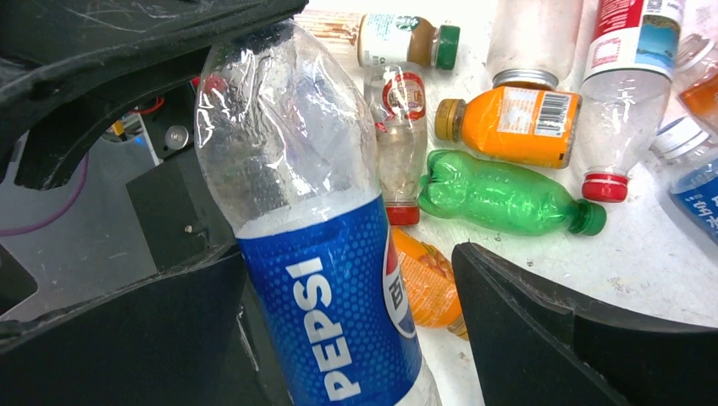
Relative to the camera, the surface at x=109, y=159 is deeper than the green bottle at x=499, y=196 by 138 mm.
Looking at the orange bottle at x=512, y=125 and the surface at x=195, y=212, what sits nearer the lens is the orange bottle at x=512, y=125.
The straight-line distance between the orange bottle at x=512, y=125 and the green bottle at x=499, y=196 is 59 mm.
From the camera, the surface at x=352, y=146 is more distant than the surface at x=144, y=368 by 39 mm.
The camera sees the surface at x=401, y=330 at a depth of 118 mm.
